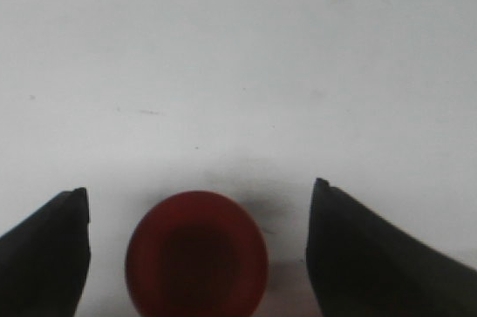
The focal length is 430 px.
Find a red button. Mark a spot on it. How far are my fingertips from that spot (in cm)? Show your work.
Where the fingertips would meet: at (196, 241), depth ~ 11.6 cm
Red button: at (196, 256), depth ~ 10.9 cm
Ahead = object depth - fingertip depth = 10.9 - 11.6 = -0.7 cm
Right of the fingertips ~ 0.0 cm
Down from the fingertips ~ 0.2 cm
Total distance = sqrt(ahead**2 + right**2 + down**2) = sqrt((-0.7)**2 + 0.0**2 + 0.2**2) = 0.7 cm
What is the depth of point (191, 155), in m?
0.19
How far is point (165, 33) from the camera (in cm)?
20.2
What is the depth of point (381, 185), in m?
0.19
